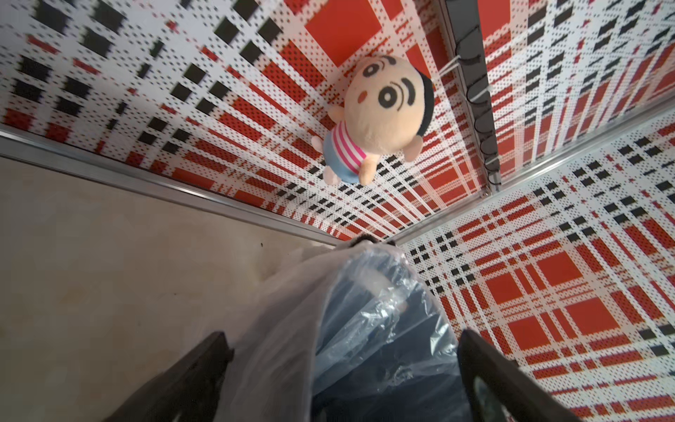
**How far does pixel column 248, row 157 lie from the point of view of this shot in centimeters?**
43.1cm

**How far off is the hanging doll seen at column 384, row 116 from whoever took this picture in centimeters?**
27.4cm

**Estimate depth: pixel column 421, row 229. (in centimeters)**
86.1cm

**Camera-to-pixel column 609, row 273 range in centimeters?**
58.7cm

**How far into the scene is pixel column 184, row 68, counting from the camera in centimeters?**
28.3cm

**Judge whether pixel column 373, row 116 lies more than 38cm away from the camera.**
Nope

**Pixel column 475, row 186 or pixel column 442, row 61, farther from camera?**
Pixel column 475, row 186

